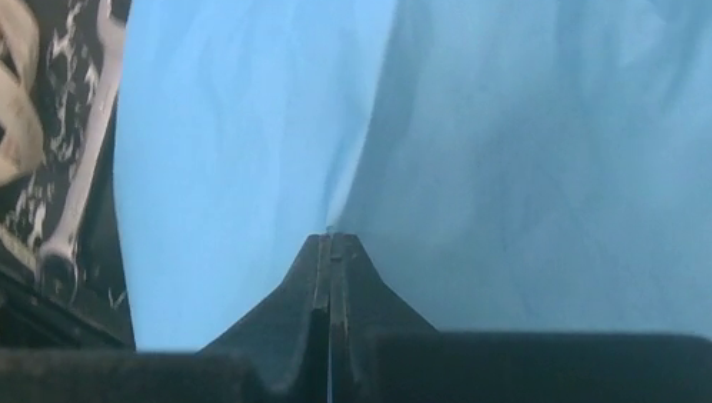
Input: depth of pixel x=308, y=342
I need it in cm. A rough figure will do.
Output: 8
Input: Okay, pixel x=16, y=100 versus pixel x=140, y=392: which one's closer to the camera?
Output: pixel x=140, y=392
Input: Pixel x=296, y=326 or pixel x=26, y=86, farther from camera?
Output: pixel x=26, y=86
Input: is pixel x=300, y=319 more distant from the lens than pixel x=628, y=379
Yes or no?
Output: yes
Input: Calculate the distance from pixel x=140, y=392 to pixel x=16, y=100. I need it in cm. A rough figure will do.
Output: 42
